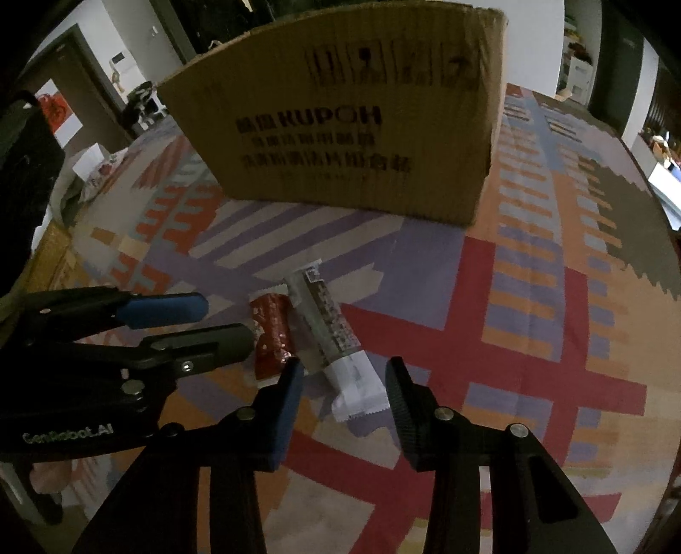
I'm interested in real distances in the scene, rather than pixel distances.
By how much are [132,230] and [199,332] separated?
1.143 ft

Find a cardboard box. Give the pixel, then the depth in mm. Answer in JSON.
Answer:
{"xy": [341, 128], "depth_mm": 131}

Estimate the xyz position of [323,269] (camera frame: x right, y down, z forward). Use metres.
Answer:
(-0.015, -0.017, 0.187)

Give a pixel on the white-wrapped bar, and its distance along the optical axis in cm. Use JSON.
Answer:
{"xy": [327, 328], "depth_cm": 15.1}

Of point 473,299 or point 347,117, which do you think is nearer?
point 347,117

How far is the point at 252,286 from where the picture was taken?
0.19 meters

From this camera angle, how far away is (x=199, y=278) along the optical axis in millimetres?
212

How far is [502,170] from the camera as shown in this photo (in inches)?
7.75

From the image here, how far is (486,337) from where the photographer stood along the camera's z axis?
0.14m

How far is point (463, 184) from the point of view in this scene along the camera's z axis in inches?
5.45

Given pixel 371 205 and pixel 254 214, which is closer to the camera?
pixel 371 205

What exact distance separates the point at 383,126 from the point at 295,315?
12.5cm

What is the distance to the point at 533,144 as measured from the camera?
208 mm

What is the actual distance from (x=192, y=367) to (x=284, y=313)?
0.268ft

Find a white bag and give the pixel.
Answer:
(98,171)

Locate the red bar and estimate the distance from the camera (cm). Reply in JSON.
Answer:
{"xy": [273, 333], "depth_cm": 15.4}

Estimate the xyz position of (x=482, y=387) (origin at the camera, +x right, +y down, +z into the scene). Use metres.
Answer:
(0.081, 0.055, 0.131)

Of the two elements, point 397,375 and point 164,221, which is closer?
point 397,375

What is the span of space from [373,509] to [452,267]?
16.2 cm

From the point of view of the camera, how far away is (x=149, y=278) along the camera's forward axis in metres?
0.23

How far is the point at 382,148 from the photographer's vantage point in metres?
0.14
